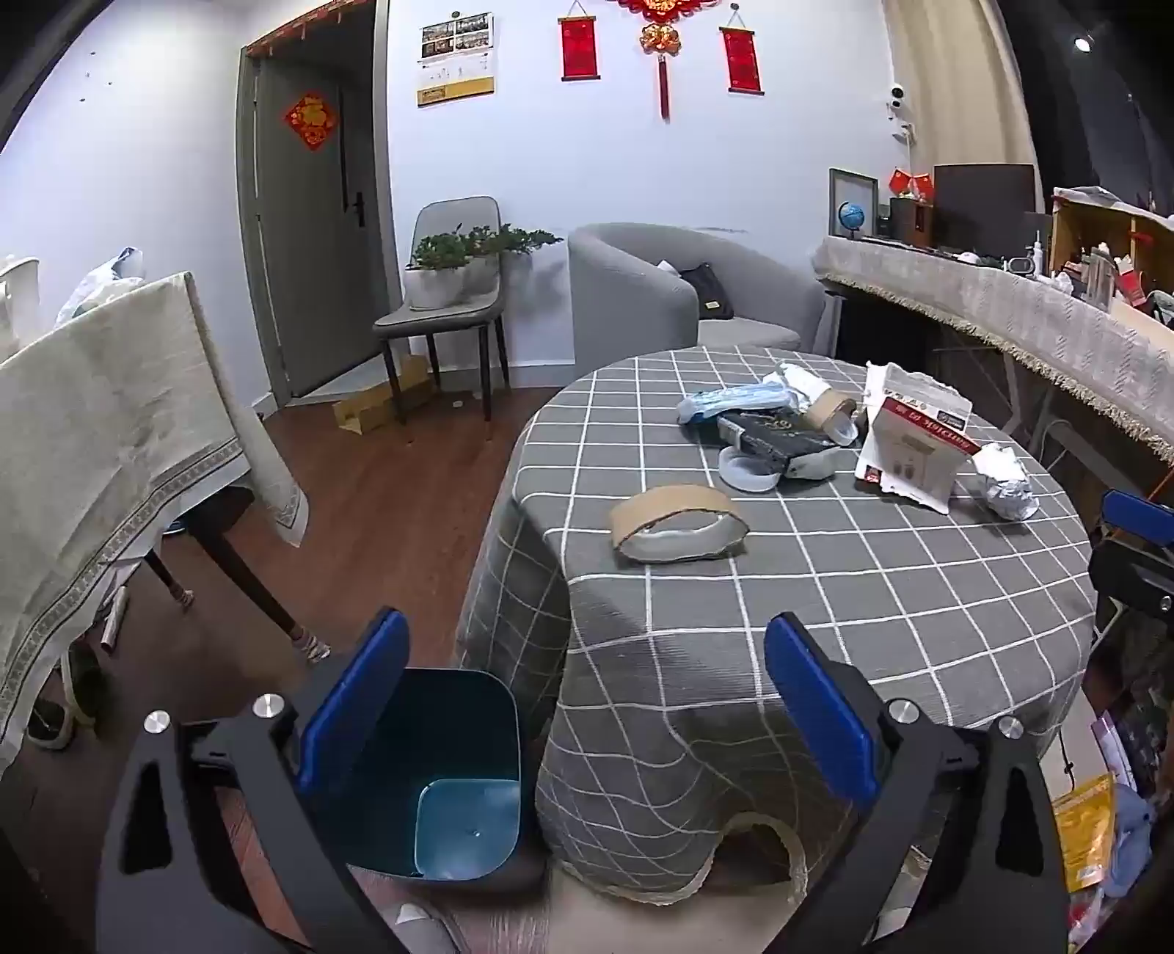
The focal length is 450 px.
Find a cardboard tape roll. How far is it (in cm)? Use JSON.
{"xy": [633, 518], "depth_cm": 20.0}
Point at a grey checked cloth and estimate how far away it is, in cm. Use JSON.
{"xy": [642, 759], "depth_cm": 18.5}
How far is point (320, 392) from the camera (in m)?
2.053
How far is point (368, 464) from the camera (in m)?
1.373
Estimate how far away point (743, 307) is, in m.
1.382
